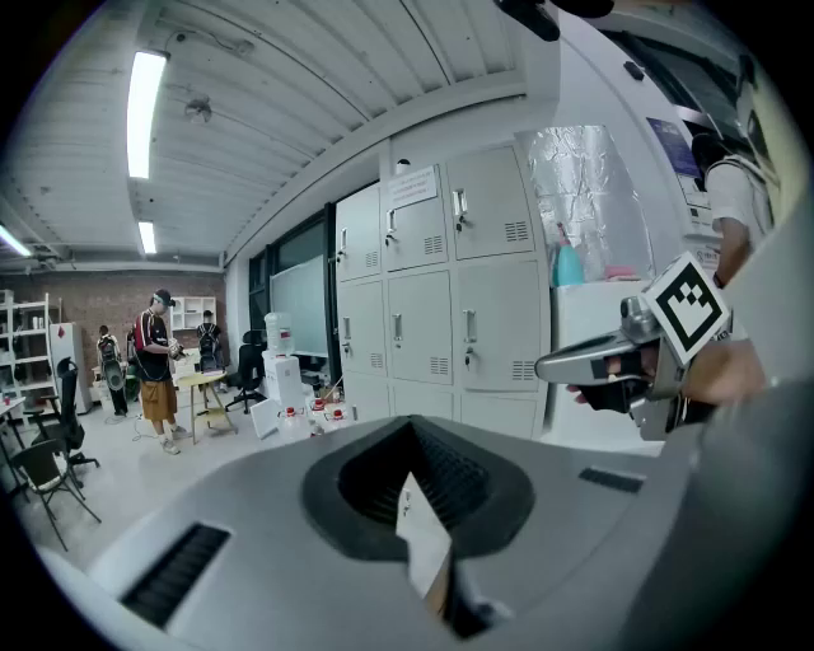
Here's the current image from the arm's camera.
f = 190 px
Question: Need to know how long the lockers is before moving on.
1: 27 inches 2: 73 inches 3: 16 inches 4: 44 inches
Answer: 3

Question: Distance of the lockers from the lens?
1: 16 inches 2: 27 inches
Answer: 2

